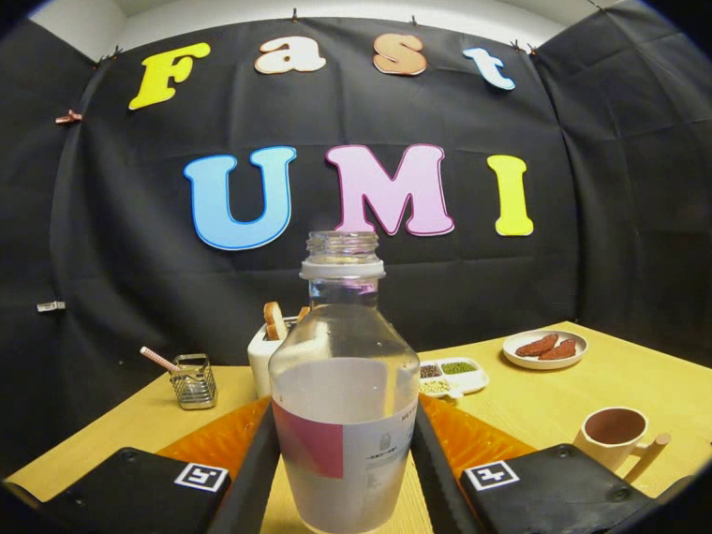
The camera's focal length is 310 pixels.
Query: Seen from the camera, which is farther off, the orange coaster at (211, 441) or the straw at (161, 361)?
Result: The straw
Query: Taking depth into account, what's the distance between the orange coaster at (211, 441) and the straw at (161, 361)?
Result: 43.3cm
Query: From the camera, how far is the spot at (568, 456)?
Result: 5.9cm
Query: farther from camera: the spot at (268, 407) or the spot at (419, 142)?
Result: The spot at (419, 142)
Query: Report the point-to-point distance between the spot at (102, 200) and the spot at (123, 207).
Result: 9.6cm
